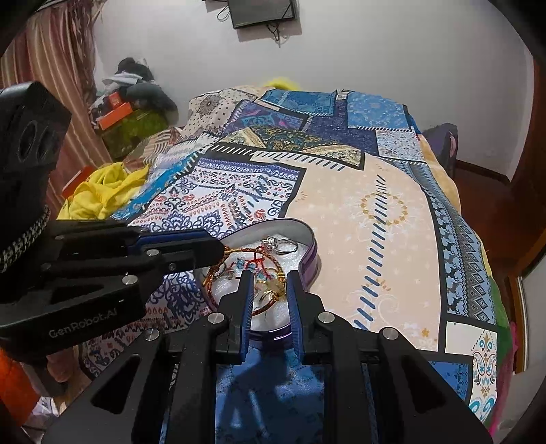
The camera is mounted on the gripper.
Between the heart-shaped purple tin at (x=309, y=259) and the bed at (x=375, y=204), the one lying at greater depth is the bed.
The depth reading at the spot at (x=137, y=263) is 8.3 cm.
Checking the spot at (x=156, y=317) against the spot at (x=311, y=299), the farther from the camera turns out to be the spot at (x=156, y=317).
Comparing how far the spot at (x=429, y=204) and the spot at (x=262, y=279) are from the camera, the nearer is the spot at (x=262, y=279).
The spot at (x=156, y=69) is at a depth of 121.7 cm.
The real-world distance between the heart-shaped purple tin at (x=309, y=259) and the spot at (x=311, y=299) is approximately 5.7 cm.
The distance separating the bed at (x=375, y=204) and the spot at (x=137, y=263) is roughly 21.9 cm.
